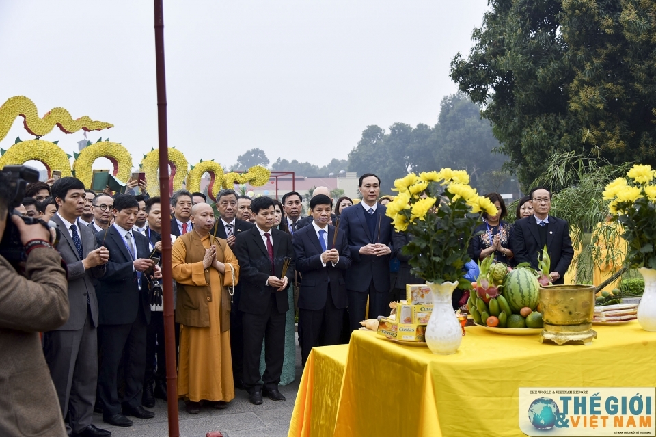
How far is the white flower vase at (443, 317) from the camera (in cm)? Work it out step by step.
Endpoints: (443, 282), (443, 354)
True span ≈ 29.9 cm
Span in the image = 354 - 282 = 72 px
Focal length ≈ 640 px
Depth = focal length * true span / span in the image = 640 * 29.9 / 72 = 265.8 cm
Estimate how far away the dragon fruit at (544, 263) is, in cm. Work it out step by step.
Endpoints: (544, 245), (547, 285)
True span ≈ 21.1 cm
Span in the image = sqrt((547 - 544)^2 + (285 - 245)^2) = 40 px
Depth = focal length * true span / span in the image = 640 * 21.1 / 40 = 337.6 cm
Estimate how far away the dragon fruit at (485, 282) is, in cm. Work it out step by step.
Endpoints: (481, 261), (488, 301)
True span ≈ 20.3 cm
Span in the image = sqrt((488 - 481)^2 + (301 - 261)^2) = 41 px
Depth = focal length * true span / span in the image = 640 * 20.3 / 41 = 316.9 cm
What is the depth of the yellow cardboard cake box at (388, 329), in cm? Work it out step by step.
Endpoints: (377, 328), (397, 328)
True span ≈ 9.3 cm
Span in the image = 397 - 377 = 20 px
Depth = focal length * true span / span in the image = 640 * 9.3 / 20 = 297.6 cm
